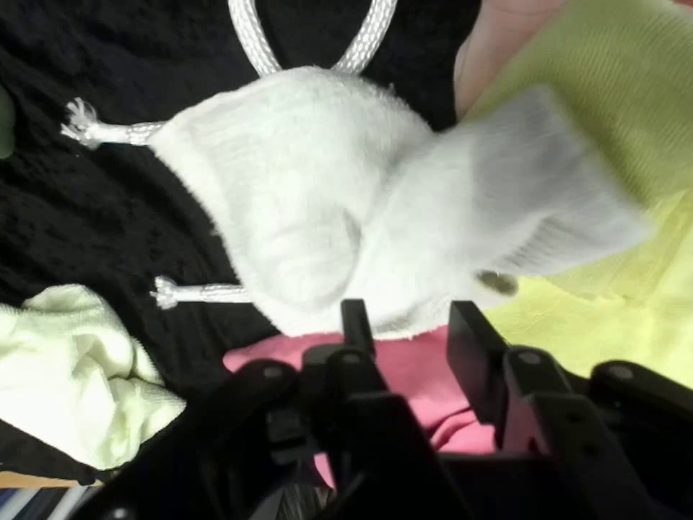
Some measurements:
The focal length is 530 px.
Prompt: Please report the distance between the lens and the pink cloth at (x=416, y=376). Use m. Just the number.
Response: 0.329

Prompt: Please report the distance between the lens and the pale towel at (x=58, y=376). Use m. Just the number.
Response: 0.384

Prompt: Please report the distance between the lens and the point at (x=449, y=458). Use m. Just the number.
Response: 0.097

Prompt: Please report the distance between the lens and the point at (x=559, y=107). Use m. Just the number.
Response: 0.195

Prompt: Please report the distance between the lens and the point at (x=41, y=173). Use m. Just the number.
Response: 0.360

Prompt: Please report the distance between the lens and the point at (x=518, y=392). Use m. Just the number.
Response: 0.115

